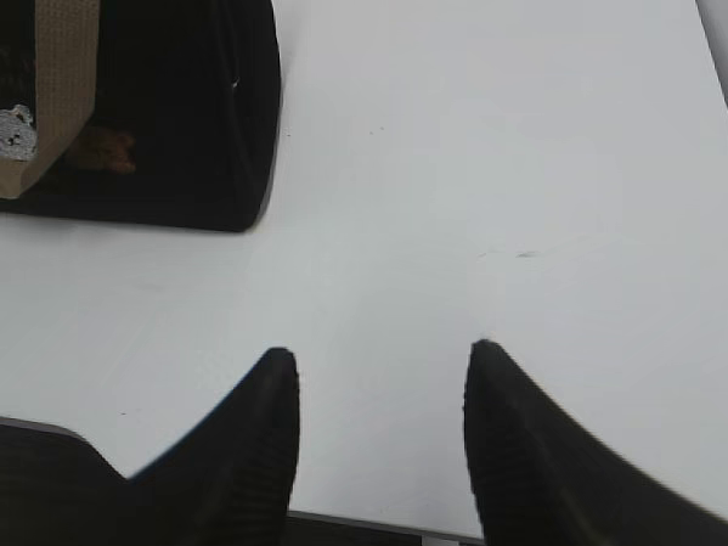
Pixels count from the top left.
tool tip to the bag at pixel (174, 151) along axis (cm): 22.7
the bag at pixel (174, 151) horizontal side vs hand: left
